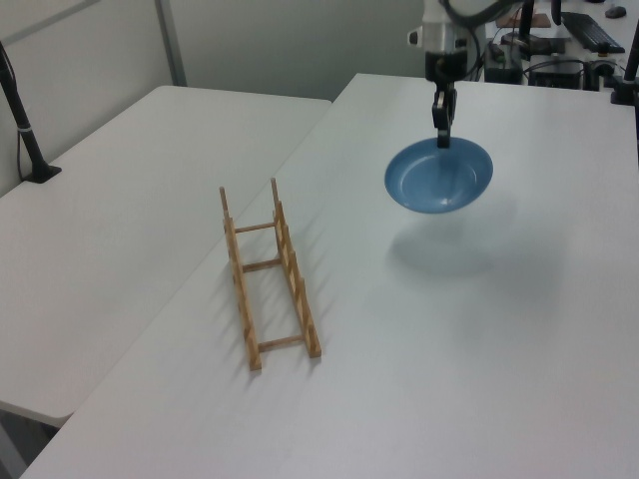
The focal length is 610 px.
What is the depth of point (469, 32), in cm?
107.5
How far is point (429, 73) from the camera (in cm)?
111.5
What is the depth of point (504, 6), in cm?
92.2
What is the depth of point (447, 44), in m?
1.068
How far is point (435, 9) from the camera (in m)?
1.054
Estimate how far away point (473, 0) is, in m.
0.924
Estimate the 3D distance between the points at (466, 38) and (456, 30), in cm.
2.8
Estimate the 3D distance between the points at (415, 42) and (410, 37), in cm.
1.9
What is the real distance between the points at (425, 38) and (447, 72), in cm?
7.2
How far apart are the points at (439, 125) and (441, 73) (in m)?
0.097
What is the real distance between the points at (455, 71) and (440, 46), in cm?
5.4
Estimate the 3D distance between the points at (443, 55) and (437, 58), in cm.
4.3
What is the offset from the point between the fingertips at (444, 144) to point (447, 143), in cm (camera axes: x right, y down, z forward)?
0.3, 0.0, -1.2
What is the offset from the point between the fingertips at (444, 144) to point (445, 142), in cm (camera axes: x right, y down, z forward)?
-0.2, -0.1, -1.9
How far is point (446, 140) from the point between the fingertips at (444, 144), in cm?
2.0
